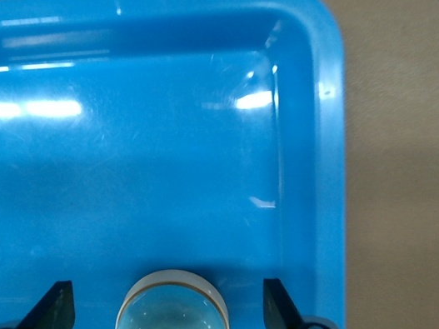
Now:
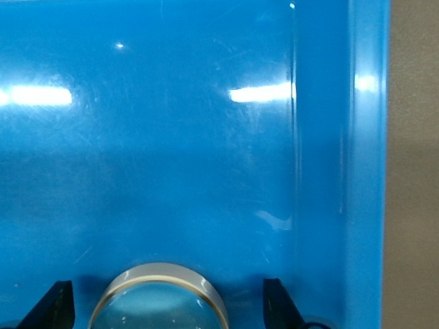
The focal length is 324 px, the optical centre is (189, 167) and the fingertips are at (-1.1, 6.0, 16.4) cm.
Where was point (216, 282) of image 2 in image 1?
[214, 270]
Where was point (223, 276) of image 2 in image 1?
[220, 263]
